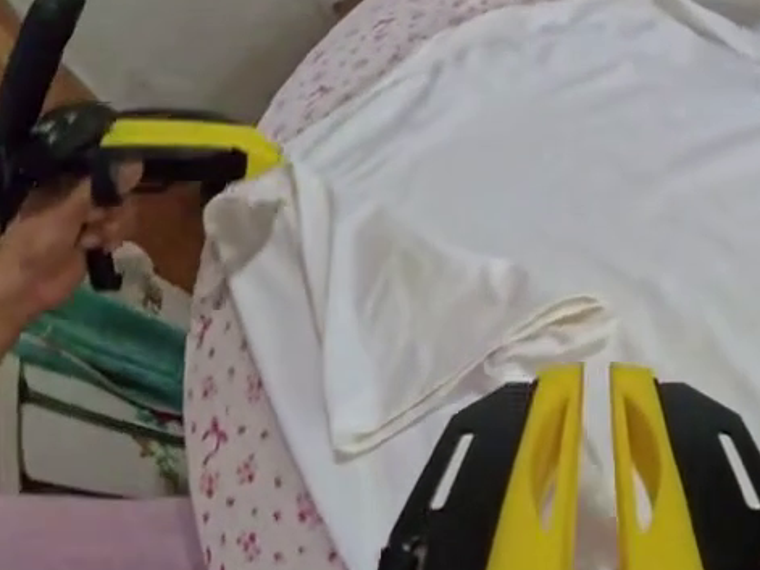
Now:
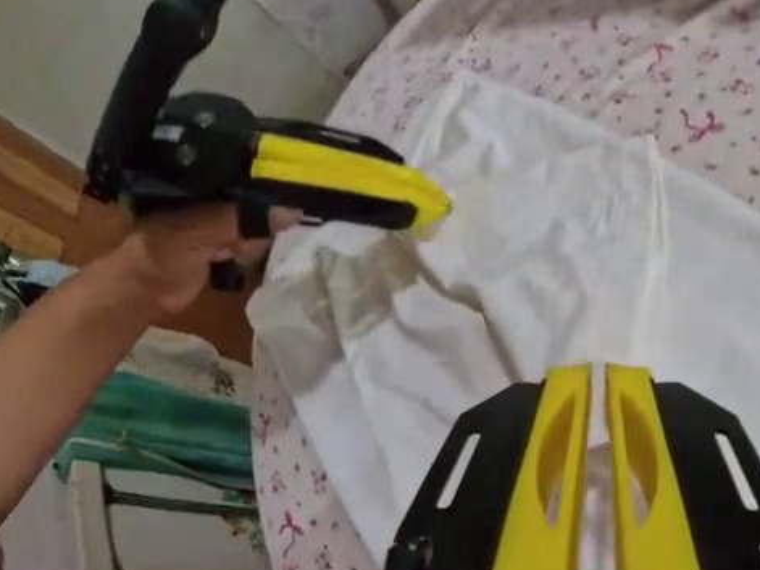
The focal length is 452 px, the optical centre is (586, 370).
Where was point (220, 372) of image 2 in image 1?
[150, 286]
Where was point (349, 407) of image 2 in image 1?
[299, 316]
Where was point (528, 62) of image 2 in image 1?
[537, 27]
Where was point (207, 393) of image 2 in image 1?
[135, 305]
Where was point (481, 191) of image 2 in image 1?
[470, 132]
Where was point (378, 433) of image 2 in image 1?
[326, 344]
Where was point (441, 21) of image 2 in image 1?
out of view
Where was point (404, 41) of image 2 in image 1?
out of view
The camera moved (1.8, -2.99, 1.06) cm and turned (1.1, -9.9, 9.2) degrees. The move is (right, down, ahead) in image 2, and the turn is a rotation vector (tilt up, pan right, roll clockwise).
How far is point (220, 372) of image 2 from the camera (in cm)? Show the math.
Same point in image 1: (150, 286)
Lens distortion: too large to triangulate
Depth by eye ≈ 82.4 cm
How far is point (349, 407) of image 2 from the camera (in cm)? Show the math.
Same point in image 1: (299, 316)
Lens distortion: too large to triangulate
Depth by eye ≈ 30.0 cm
